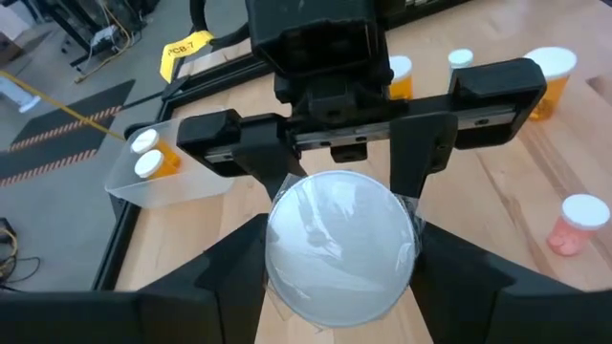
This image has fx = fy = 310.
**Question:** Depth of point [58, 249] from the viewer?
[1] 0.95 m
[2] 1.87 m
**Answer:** 2

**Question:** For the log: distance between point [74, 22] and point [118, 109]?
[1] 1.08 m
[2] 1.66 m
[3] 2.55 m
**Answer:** 2

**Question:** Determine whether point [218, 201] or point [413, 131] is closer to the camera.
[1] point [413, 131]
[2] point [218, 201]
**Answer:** 1

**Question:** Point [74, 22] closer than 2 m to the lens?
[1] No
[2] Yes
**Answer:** 1

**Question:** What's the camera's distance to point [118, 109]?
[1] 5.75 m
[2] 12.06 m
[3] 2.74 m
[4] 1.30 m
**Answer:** 3

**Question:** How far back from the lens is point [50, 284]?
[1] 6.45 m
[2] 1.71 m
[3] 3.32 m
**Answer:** 2

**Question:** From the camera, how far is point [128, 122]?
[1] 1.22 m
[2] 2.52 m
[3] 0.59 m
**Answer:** 2

